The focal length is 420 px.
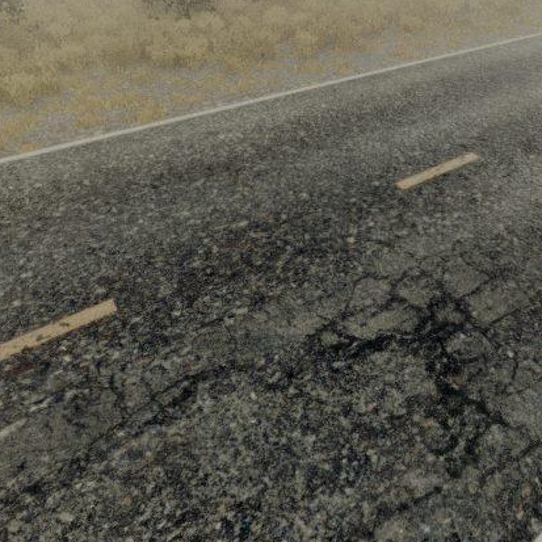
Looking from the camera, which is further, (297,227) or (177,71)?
(177,71)

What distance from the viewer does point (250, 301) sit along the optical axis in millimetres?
4434

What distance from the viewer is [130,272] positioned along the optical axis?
15.2 feet

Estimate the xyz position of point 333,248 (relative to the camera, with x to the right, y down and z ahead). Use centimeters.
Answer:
(76, -29, 501)

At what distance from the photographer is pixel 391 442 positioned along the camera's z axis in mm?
3566

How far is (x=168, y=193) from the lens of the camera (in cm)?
565

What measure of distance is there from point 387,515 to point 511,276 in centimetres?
306

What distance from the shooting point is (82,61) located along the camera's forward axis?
9.34 meters

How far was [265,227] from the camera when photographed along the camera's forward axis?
522 cm

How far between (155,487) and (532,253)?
15.8 feet

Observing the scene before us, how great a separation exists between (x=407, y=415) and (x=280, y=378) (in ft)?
3.74

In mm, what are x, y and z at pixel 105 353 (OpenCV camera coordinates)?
(-1513, 740, 3960)

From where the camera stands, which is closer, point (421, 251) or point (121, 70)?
point (421, 251)

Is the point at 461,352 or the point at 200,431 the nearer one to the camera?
the point at 200,431

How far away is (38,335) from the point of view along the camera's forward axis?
4059mm

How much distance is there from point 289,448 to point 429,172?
4.57 metres

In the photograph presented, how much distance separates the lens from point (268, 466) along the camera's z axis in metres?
3.40

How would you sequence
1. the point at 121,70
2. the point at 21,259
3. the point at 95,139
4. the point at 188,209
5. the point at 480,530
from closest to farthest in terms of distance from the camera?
the point at 480,530 < the point at 21,259 < the point at 188,209 < the point at 95,139 < the point at 121,70

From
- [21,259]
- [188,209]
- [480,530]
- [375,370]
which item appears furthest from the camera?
[188,209]

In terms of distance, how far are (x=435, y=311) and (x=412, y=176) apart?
251 centimetres

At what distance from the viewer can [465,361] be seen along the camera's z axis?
161 inches

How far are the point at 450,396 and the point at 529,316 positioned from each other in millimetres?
1457

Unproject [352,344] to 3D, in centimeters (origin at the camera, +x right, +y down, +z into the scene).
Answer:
(79, 70, 414)
